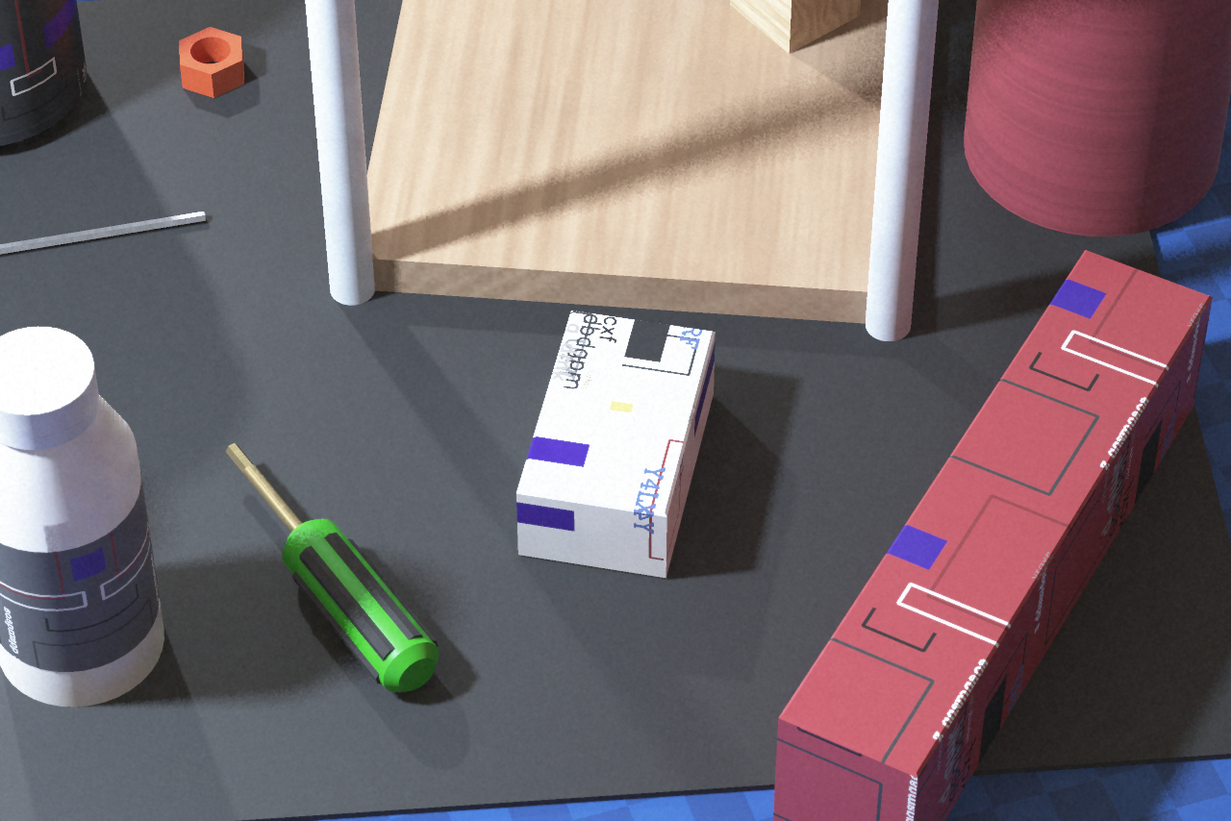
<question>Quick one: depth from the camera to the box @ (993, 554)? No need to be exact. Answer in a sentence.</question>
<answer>Seen from the camera, the box @ (993, 554) lies at a depth of 93 centimeters.</answer>
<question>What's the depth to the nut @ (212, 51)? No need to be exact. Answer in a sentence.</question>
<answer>Looking through the camera, the nut @ (212, 51) is about 112 centimeters away.</answer>
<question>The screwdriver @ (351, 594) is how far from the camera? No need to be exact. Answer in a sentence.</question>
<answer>The screwdriver @ (351, 594) appears at a camera distance of 96 centimeters.</answer>
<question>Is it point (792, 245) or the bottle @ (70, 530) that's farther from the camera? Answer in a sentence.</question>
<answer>When point (792, 245) and the bottle @ (70, 530) are compared by camera distance, the farther is point (792, 245).</answer>
